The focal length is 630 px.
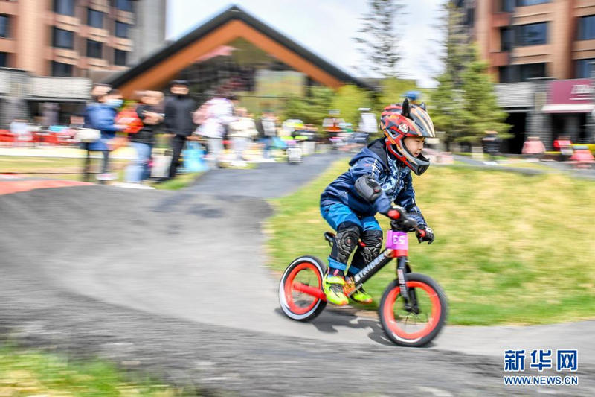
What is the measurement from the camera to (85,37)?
60.5 meters

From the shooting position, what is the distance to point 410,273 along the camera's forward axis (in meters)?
5.12

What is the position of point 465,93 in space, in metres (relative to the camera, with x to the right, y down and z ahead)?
(10.59, -6.62, 39.47)

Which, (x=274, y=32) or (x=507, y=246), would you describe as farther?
(x=274, y=32)

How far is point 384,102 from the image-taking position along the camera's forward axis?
121 feet

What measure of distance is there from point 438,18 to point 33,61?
3562 cm

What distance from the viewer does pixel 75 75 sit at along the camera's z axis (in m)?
59.5

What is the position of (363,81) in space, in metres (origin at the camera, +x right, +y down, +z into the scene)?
(4.04, -7.16, 38.34)

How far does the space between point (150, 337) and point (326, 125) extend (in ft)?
69.5

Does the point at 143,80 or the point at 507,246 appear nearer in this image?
the point at 507,246

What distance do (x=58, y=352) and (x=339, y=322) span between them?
277 centimetres

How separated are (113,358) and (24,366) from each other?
0.53 meters

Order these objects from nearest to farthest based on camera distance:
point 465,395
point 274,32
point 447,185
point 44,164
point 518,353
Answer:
1. point 465,395
2. point 518,353
3. point 447,185
4. point 44,164
5. point 274,32

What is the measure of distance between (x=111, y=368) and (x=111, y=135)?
9531 mm

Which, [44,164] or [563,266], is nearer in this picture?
[563,266]

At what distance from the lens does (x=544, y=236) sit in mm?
8891

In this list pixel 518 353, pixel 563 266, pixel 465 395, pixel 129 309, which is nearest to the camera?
pixel 465 395

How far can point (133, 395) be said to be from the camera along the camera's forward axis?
138 inches

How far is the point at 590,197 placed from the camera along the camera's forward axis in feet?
34.6

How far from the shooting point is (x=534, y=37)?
49.2m

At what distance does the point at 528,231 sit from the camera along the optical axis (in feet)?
29.7

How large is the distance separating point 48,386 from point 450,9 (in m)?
40.7

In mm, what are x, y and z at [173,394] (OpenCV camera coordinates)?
(-702, 1109, 3545)
